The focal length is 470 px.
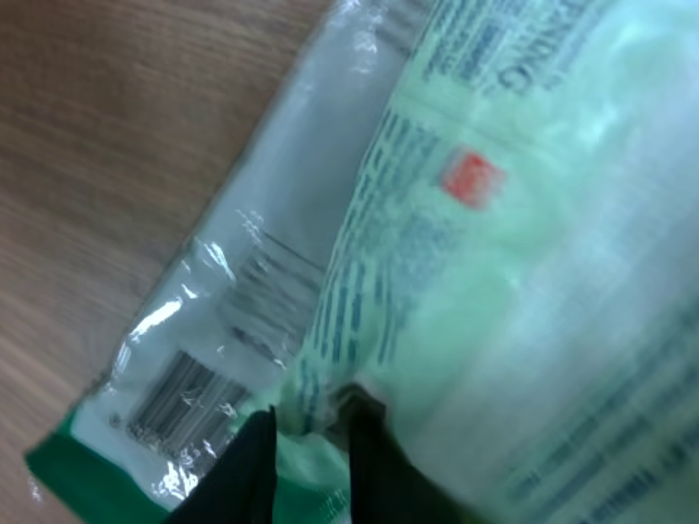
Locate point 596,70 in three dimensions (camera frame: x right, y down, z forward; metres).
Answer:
(0.040, -0.031, 0.080)

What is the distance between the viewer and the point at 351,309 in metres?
0.093

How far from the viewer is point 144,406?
0.129m

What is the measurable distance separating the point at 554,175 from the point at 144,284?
4.20 inches

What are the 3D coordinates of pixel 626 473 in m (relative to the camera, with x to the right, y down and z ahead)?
(0.050, 0.038, 0.089)

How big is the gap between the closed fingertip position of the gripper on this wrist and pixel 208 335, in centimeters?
4.2

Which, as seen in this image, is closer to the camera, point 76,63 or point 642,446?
point 642,446

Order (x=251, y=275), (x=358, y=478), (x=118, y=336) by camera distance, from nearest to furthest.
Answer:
(x=358, y=478)
(x=251, y=275)
(x=118, y=336)

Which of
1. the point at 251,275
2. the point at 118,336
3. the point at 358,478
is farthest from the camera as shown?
the point at 118,336

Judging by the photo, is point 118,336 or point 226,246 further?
point 118,336

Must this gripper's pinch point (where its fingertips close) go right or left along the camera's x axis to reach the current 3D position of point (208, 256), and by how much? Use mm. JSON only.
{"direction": "left", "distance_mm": 29}

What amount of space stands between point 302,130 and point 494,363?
6.2 centimetres

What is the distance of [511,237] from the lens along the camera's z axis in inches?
3.45

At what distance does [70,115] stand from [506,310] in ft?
0.417

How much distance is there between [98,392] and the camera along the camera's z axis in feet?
0.453

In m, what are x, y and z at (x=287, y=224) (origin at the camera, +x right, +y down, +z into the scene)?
(-0.014, -0.008, 0.105)

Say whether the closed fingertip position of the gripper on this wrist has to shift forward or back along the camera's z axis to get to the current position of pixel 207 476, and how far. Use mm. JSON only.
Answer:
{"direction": "back", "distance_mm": 29}

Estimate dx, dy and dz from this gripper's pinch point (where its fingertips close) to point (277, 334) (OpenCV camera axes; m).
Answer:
(-0.010, -0.017, 0.019)

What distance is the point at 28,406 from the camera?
0.503 feet

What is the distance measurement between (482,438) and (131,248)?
0.336 feet

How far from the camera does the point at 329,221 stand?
104 mm

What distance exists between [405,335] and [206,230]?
6.1 centimetres

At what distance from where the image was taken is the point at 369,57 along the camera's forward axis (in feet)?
0.317

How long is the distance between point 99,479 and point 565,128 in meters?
0.152

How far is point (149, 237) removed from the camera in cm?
12.8

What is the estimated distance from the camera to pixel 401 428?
9.0 centimetres

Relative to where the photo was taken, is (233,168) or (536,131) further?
(233,168)
